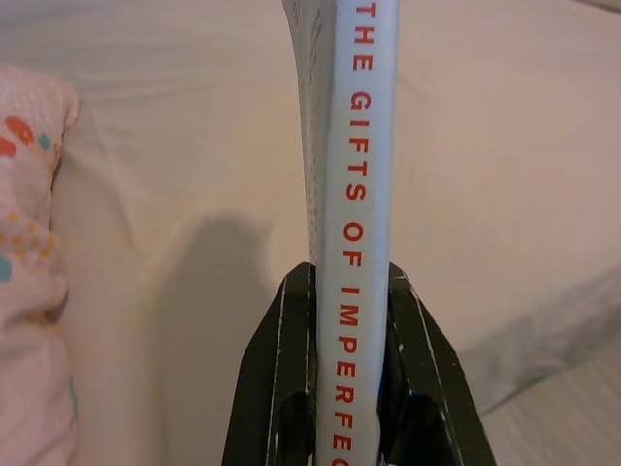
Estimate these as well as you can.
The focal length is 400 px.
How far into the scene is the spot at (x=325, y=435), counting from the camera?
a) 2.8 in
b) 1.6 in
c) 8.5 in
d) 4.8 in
a
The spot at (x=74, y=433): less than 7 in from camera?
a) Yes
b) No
b
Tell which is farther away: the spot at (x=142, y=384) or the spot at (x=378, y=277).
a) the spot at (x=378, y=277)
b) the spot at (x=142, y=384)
b
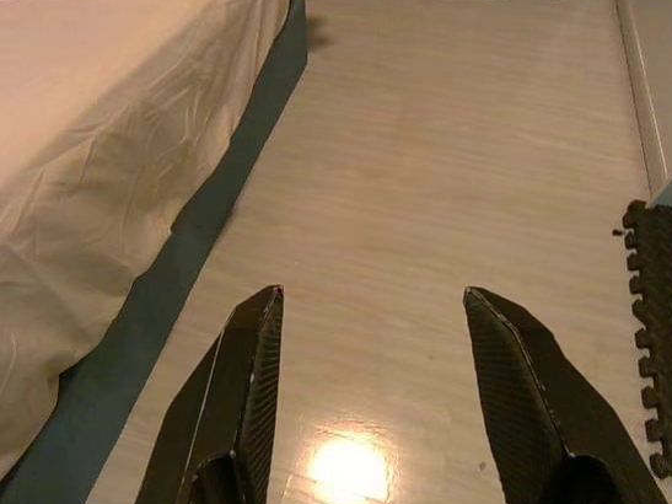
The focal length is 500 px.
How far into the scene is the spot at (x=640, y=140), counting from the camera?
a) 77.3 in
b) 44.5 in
b
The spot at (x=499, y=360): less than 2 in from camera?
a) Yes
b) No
b
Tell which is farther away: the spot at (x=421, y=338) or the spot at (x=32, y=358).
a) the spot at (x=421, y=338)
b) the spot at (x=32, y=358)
a
